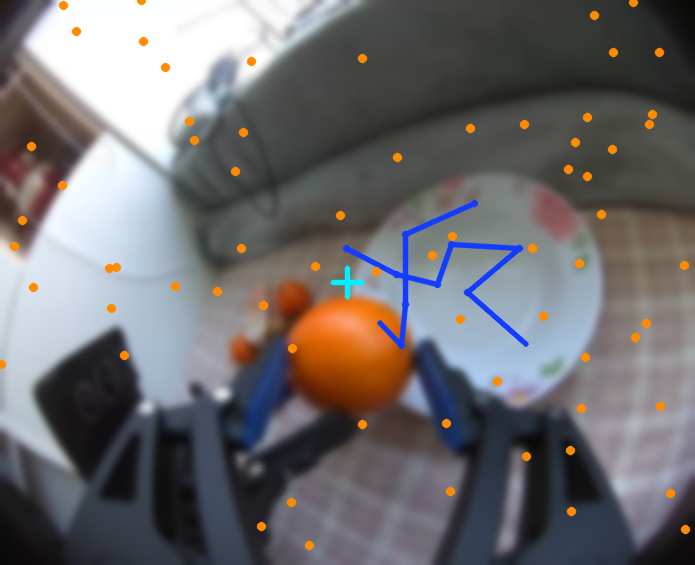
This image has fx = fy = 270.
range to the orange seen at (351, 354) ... 10.6 cm
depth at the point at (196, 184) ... 40.4 cm
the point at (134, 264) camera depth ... 37.8 cm
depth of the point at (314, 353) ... 11.0 cm
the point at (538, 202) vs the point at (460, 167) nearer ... The point at (538, 202)
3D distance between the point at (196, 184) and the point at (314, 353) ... 43.8 cm
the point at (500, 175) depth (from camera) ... 17.3 cm
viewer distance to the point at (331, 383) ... 10.6 cm
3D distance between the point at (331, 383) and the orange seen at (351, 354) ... 1.5 cm
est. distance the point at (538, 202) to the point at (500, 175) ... 3.9 cm
